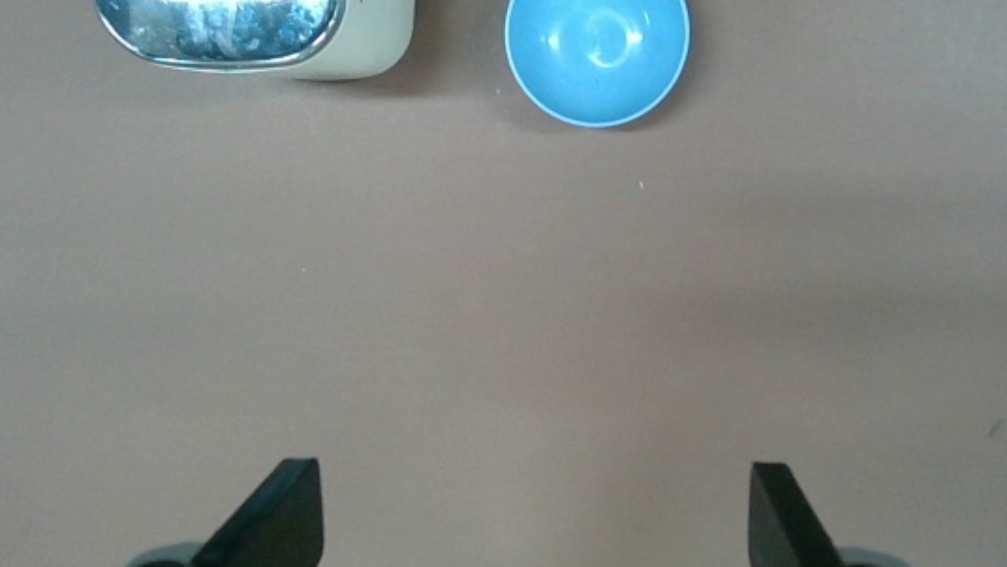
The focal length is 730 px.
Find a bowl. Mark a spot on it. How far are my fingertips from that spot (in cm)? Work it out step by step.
Where the fingertips would meet: pixel (535, 506), depth ≈ 16.4 cm
Bowl: pixel (598, 25), depth ≈ 57.3 cm
Ahead = object depth - fingertip depth = 57.3 - 16.4 = 40.9 cm
Right of the fingertips ≈ 2.4 cm
Down from the fingertips ≈ -22.5 cm
Straight-line distance = √(ahead² + right² + down²) = √(40.9² + 2.4² + (-22.5)²) = 46.7 cm
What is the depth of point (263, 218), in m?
0.620
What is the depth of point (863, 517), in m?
0.644
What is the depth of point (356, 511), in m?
0.662
